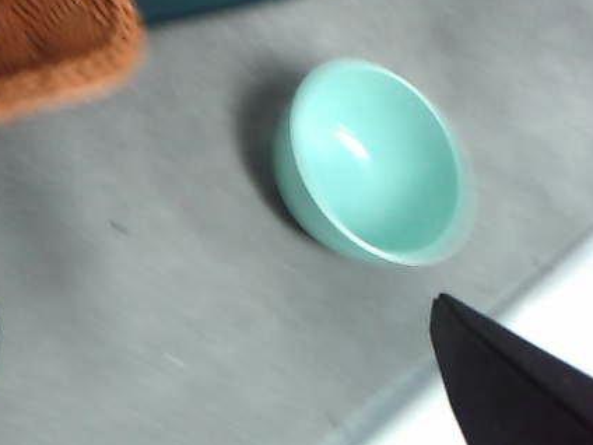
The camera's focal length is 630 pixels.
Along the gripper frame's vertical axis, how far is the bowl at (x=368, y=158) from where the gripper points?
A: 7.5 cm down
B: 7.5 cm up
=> A
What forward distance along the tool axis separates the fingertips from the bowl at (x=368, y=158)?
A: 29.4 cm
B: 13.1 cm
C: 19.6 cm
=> A
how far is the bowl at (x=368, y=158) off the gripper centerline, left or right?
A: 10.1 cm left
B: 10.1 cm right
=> B
